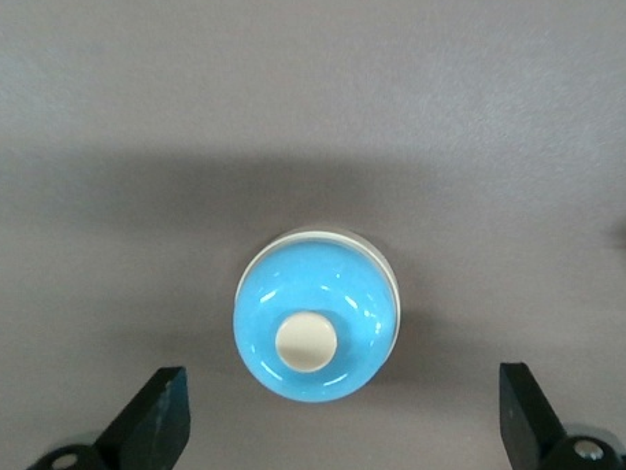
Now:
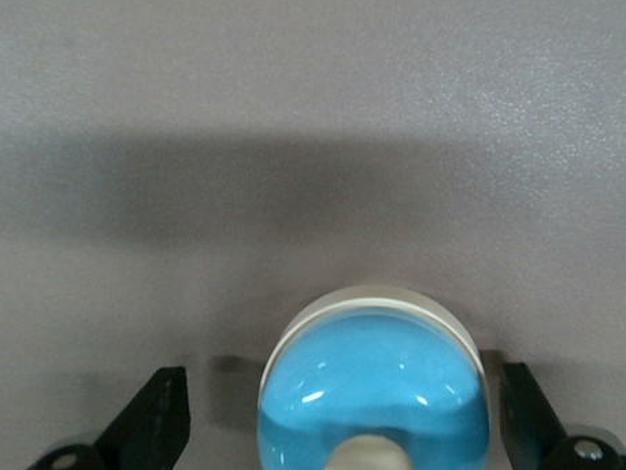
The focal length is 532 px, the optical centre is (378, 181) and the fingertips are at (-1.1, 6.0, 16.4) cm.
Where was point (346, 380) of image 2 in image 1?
[295, 282]
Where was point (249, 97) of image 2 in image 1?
[235, 112]
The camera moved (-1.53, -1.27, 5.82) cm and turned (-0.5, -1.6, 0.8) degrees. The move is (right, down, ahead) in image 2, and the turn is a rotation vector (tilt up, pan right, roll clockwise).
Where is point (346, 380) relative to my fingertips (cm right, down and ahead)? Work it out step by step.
In image 1: (295, 282)
Lens distortion: small
Without the rotation = (295, 282) rotated by (0.5, 1.6, -0.8) degrees = (312, 278)
Parallax in y = 278 - 380 = -102 px
Pixels from centre = 278 - 181 = 97 px
Depth = (focal length * move down - pixels from centre * move ahead) / parallax = (532 * (-1.27) - 97 * 5.82) / (-102) = (-675.64 - 564.54) / (-102) = -1240.18 / (-102) = 12.2 cm
Right of the camera = (x - centre x) * depth / focal length = (346 - 378) * 12.2 / 532 = -0.7 cm
Down from the camera = (y - centre y) * depth / focal length = (380 - 181) * 12.2 / 532 = 4.6 cm
Offset = (right, down, depth) - fingertips = (-0.7, 4.6, 12.2) - (-1.1, 6.0, 16.4) = (0.4, -1.4, -4.2) cm
Between the fingers? no
